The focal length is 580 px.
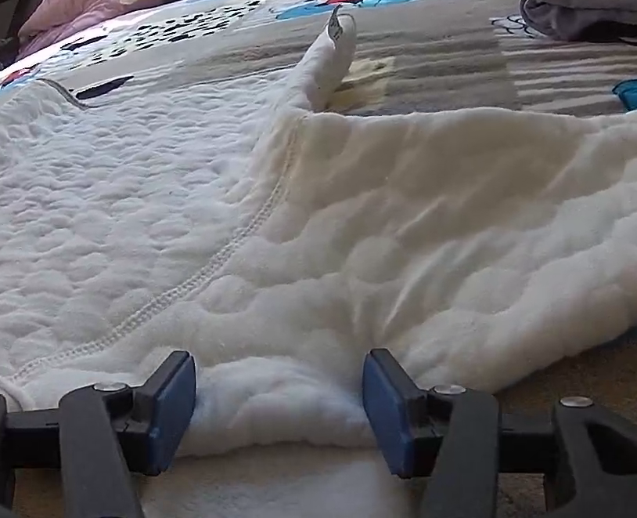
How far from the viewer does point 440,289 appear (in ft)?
0.55

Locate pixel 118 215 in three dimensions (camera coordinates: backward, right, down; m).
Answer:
(-0.252, -0.090, -0.019)

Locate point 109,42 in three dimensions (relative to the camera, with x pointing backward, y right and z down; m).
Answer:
(-0.943, -0.370, -0.384)

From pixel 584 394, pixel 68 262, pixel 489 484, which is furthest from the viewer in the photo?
pixel 68 262

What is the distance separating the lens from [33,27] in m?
1.61

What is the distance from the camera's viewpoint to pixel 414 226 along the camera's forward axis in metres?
0.18

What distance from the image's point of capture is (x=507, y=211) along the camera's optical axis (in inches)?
7.04

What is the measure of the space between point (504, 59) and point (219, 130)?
203 mm

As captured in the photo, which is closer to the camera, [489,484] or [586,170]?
[489,484]

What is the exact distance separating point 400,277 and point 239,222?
73mm

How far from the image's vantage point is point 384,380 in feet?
0.38

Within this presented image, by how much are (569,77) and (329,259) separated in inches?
8.91

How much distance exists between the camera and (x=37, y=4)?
5.878 feet

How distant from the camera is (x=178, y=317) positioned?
179 mm

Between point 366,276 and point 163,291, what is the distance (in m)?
0.07

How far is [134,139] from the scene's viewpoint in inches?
13.34

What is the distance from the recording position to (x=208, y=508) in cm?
13.1

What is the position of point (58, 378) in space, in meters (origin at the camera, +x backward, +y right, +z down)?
(-0.150, -0.072, 0.034)

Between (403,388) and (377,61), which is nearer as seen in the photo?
(403,388)

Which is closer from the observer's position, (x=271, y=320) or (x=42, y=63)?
(x=271, y=320)

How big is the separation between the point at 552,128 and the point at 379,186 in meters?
0.06

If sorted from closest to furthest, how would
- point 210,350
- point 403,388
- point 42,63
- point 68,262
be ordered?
1. point 403,388
2. point 210,350
3. point 68,262
4. point 42,63

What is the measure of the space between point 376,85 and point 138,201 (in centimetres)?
18.9
